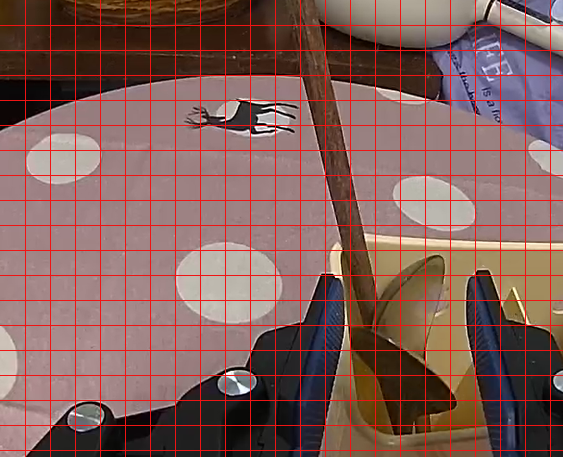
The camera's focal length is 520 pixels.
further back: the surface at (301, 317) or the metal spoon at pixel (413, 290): the surface at (301, 317)
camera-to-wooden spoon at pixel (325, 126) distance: 140 millimeters
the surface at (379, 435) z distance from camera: 117 millimeters
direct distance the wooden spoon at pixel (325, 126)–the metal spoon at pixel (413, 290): 63 millimeters
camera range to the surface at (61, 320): 305 millimeters
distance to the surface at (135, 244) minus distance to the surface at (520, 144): -145 millimeters
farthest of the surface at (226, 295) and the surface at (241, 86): the surface at (241, 86)
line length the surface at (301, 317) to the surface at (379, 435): 211 millimeters
